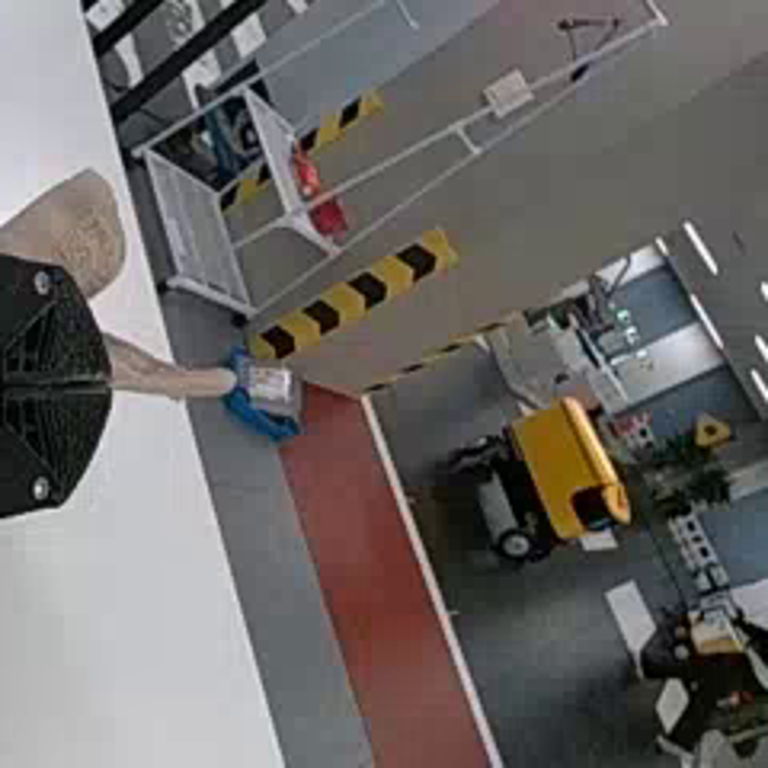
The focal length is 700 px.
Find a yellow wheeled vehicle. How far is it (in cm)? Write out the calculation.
Location: (552, 488)
Opposite edges: (513, 427), (568, 539)
Size in pixels = sqrt((568 - 513)**2 + (539 - 427)**2) = 125 px
True size ~ 70.5 cm
Depth = focal length * true size / size in pixels = 700 * 70.5 / 125 = 394.8 cm
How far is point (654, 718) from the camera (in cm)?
562.1
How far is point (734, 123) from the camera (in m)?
2.079
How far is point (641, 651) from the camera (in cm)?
642.3
